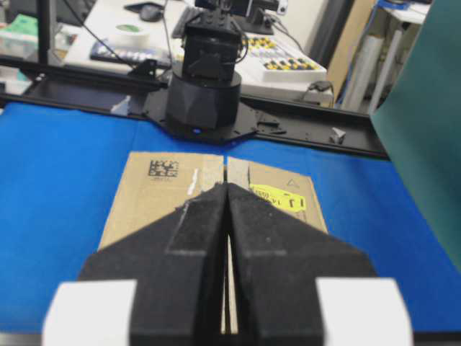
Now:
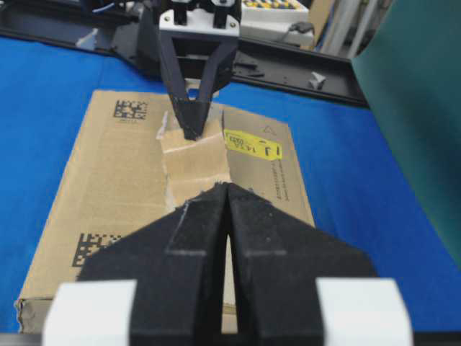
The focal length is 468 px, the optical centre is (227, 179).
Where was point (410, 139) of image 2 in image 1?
[432, 188]
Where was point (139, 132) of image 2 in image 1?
[172, 188]
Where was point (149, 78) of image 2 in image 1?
[178, 139]
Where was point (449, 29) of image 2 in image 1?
out of view
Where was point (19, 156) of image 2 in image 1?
[61, 215]
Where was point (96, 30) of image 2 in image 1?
[128, 97]
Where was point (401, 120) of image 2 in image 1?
[422, 170]
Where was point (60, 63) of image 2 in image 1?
[96, 129]
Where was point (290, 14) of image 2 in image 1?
[308, 74]
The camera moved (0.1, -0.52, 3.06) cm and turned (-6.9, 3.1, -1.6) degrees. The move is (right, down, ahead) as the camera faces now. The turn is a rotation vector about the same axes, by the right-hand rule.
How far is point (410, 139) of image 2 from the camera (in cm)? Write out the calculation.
Match in image 1: (432, 188)
Lens distortion: small
Corrected for the turn = (432, 188) rotated by (6.9, -3.1, 1.6) degrees = (404, 137)
Disparity in x = 404 - 410 = -6 px, too small to triangulate
Depth ≈ 70.5 cm
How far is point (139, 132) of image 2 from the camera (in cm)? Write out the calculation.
Match in image 1: (172, 188)
Lens distortion: small
Corrected for the turn = (172, 188) rotated by (6.9, -3.1, 1.6) degrees = (146, 129)
Disparity in x = 146 - 139 = 7 px, too small to triangulate
Depth ≈ 43.2 cm
